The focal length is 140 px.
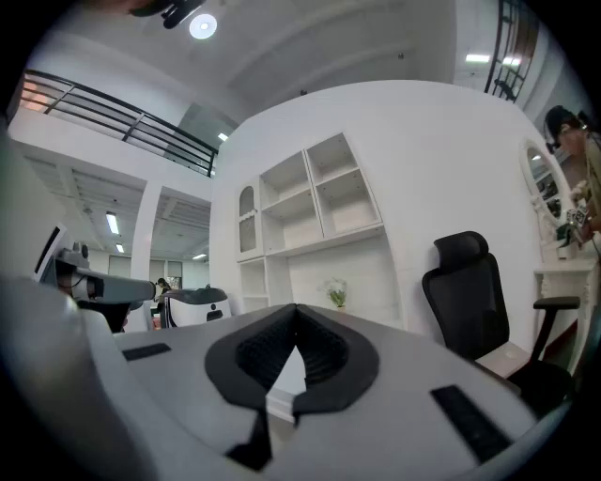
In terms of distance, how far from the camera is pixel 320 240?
0.72m

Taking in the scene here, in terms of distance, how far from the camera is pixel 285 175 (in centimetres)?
108.6

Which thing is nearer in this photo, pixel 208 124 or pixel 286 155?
pixel 286 155

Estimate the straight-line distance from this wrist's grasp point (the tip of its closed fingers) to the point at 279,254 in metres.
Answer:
0.80

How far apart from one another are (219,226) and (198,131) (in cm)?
362.0

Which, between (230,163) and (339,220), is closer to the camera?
(339,220)

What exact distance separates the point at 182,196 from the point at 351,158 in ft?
7.49

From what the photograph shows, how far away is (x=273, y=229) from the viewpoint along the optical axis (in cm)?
103.8

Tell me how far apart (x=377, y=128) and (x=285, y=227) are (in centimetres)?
108.7

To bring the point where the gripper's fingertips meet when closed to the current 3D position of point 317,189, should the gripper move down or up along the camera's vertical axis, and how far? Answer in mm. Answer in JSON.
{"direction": "up", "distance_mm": 332}

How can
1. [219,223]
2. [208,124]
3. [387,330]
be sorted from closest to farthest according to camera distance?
1. [387,330]
2. [219,223]
3. [208,124]

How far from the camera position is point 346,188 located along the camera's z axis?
2.734ft

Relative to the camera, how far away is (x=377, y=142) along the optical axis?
33.33 inches

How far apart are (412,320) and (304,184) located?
118.5 cm

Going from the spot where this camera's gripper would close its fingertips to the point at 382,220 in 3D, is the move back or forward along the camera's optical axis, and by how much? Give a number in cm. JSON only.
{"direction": "forward", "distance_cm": 46.7}

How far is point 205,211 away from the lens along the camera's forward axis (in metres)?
2.46

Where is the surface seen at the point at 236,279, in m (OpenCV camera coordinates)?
(-0.661, 0.441, 1.390)

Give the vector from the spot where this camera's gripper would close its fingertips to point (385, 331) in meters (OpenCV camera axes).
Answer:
(0.053, -0.003, -0.046)

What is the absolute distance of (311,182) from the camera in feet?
2.62

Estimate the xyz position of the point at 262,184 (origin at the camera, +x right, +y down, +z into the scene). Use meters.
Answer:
(-0.288, -0.416, 1.060)

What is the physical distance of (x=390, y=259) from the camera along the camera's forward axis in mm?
735

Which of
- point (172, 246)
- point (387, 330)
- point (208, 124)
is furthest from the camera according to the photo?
point (172, 246)

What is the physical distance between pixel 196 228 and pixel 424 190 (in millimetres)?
4048

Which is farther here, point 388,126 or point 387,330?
point 388,126

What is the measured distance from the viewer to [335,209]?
948 millimetres

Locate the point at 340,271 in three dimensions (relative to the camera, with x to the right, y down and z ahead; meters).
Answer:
(0.265, 0.222, 0.879)

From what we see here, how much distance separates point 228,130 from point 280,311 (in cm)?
495.7
